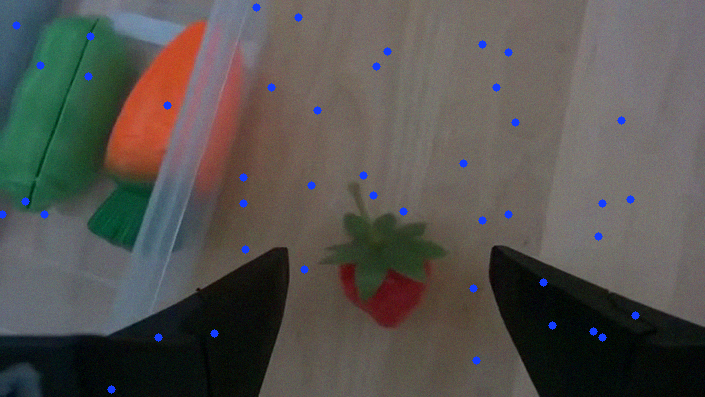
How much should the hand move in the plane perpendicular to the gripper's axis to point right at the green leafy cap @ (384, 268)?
left: 0.001 m, down: 0.005 m
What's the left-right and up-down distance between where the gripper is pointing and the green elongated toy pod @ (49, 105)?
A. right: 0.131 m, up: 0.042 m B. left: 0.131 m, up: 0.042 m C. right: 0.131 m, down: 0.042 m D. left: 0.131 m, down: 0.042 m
B
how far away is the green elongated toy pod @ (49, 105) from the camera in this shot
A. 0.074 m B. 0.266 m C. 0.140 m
C
